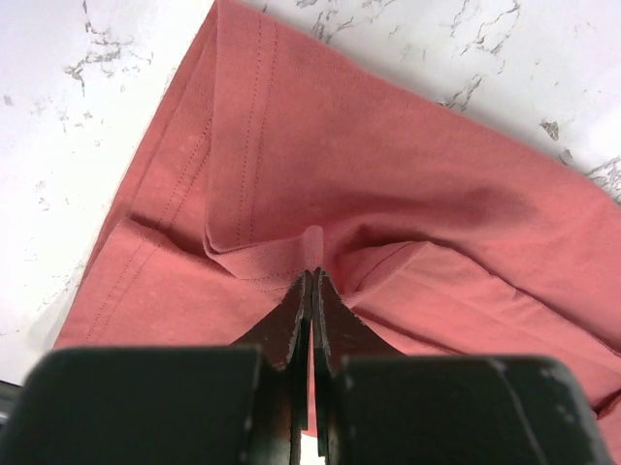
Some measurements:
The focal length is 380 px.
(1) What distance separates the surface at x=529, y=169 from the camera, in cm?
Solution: 18.7 centimeters
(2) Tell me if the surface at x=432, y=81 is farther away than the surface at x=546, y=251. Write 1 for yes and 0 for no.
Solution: 0
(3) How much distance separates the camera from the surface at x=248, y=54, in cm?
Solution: 14.6 centimeters
